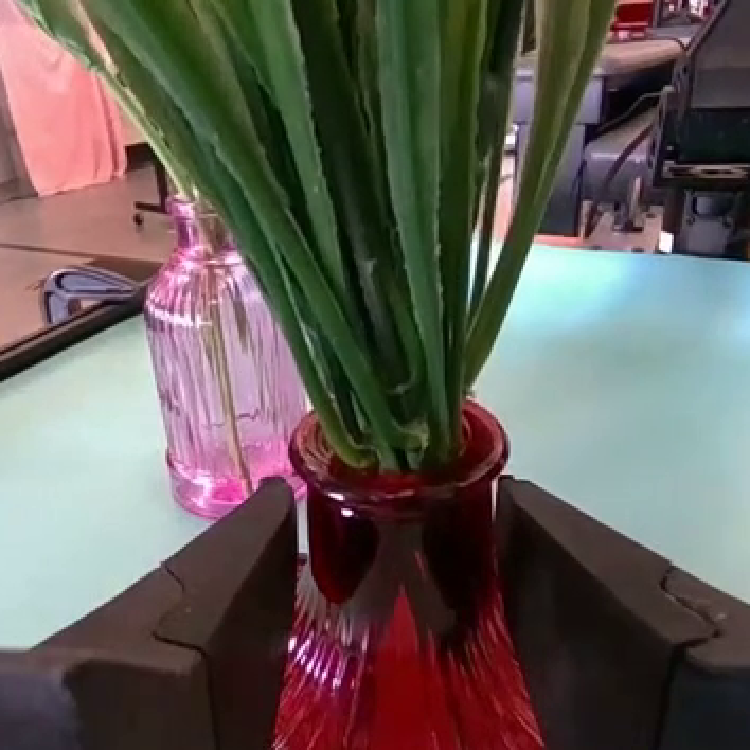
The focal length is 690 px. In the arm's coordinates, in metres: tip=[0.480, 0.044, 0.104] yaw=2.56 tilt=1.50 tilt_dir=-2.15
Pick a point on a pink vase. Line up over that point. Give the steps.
Pink vase: at (215, 382)
Spot straight below the gripper: below the picture
Error right in the picture ≈ -0.056 m
Error up in the picture ≈ 0.145 m
Picture right, in the arm's axes = (cos(yaw), sin(yaw)) = (cos(2.56), sin(2.56)) = (-0.836, 0.549)
Picture up, in the arm's axes = (-sin(yaw), cos(yaw)) = (-0.549, -0.836)
Move = error right * picture right + error up * picture up = -0.056 * (-0.836, 0.549) + 0.145 * (-0.549, -0.836) = (-0.033, -0.152) m
Goal = tip + move = (0.480, 0.044) + (-0.033, -0.152) = (0.447, -0.108) m
Distance to move = sqrt((-0.033)^2 + (-0.152)^2) = 0.156 m
Lined up to begin with (within 0.02 m)? 0.156 >= 0.02, so no
